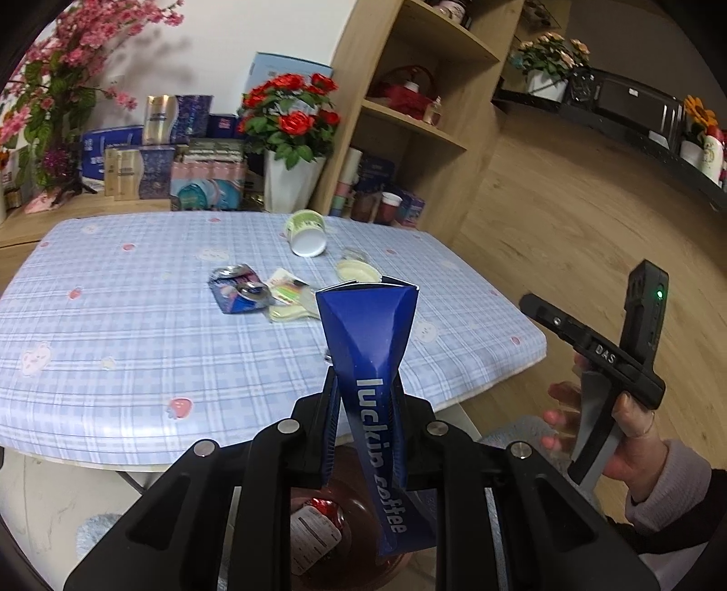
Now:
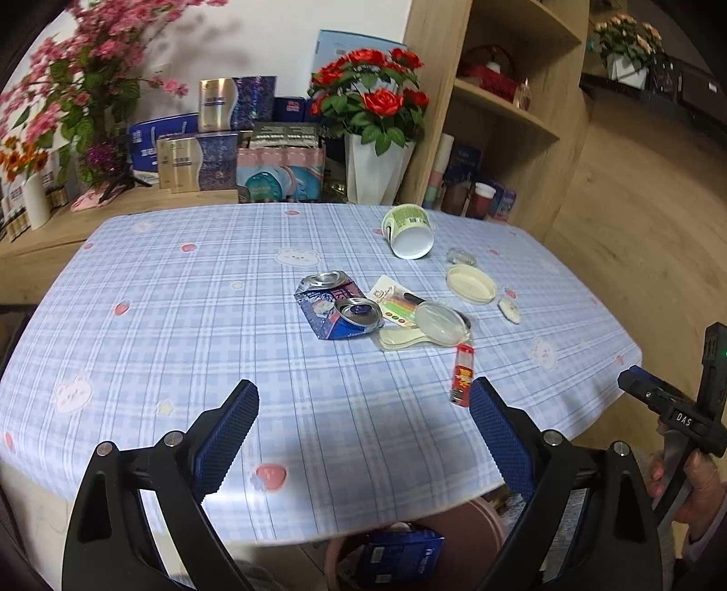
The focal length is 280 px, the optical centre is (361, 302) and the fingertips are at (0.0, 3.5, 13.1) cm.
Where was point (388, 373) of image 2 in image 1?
[274, 338]
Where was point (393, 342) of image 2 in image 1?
[279, 315]
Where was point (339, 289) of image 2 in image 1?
[242, 277]
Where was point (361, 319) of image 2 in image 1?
[254, 297]
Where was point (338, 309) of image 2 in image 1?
[237, 290]
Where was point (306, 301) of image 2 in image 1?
[216, 286]
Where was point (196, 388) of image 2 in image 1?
[131, 348]
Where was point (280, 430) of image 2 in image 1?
[189, 375]
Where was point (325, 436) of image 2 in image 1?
[221, 380]
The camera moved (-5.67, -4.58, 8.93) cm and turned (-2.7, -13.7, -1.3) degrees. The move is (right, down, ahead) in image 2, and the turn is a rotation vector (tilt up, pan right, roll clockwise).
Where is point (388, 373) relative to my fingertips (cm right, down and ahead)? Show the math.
Match in image 1: (274, 338)
Lens distortion: small
With the camera's turn undone = (274, 338) rotated by (2.7, 13.7, 1.3) degrees = (343, 322)
Shift in y = 322 - 373 = -51 px
Pixels from centre = 322 - 302 = 20 px
Depth = (focal length × move down - pixels from centre × move ahead) / shift = (280 × (-4.58) - 20 × 8.93) / (-51) = (-1282.4 - 178.6) / (-51) = -1461 / (-51) = 28.6 cm
Right of the camera ≈ 2.8 cm
Down from the camera ≈ 7.5 cm
From the fingertips = (right, down, depth) - fingertips = (2.8, 7.5, 28.6) - (0.0, 3.5, 13.1) = (2.8, 4.0, 15.5) cm
Between the fingers? no
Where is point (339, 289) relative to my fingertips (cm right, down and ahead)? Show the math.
Match in image 1: (242, 277)
Lens distortion: too large to triangulate
Depth ≈ 35.9 cm
Right of the camera = (x - centre x) × depth / focal length = (339 - 361) × 35.9 / 280 = -2.8 cm
Down from the camera = (y - centre y) × depth / focal length = (289 - 302) × 35.9 / 280 = -1.7 cm
From the fingertips = (right, down, depth) - fingertips = (-2.8, -1.7, 35.9) - (0.0, 3.5, 13.1) = (-2.8, -5.2, 22.8) cm
Between the fingers? no
